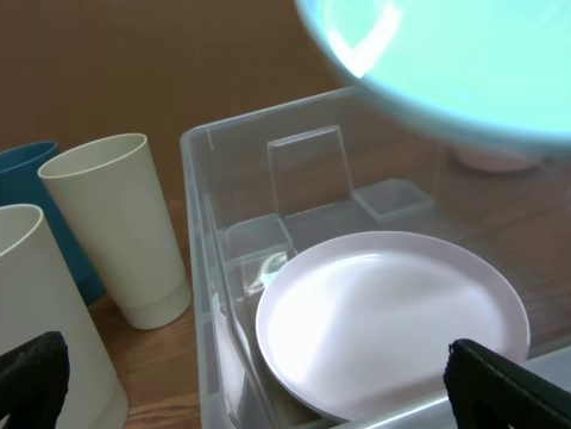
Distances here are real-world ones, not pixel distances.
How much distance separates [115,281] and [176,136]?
297mm

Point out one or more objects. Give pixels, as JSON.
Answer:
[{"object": "light blue plate", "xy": [474, 60]}]

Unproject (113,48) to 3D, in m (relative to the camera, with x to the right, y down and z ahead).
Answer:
(-0.226, -0.219, 0.493)

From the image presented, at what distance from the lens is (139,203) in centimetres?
29.9

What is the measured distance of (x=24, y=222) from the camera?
233 millimetres

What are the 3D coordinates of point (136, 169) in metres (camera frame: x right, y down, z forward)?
(-0.115, -0.034, 0.290)

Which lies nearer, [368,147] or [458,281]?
[458,281]

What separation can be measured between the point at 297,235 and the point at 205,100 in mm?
251

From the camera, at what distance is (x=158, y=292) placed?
1.116 feet

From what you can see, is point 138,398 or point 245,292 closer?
point 138,398

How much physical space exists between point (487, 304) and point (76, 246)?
0.374 metres

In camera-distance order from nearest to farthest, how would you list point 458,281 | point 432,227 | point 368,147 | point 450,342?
point 450,342 < point 458,281 < point 432,227 < point 368,147

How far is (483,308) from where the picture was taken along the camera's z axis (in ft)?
0.978

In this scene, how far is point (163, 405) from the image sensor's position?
0.925 feet

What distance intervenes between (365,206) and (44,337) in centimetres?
42.0

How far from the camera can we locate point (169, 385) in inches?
11.70

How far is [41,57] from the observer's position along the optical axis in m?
0.479

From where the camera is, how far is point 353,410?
242 millimetres
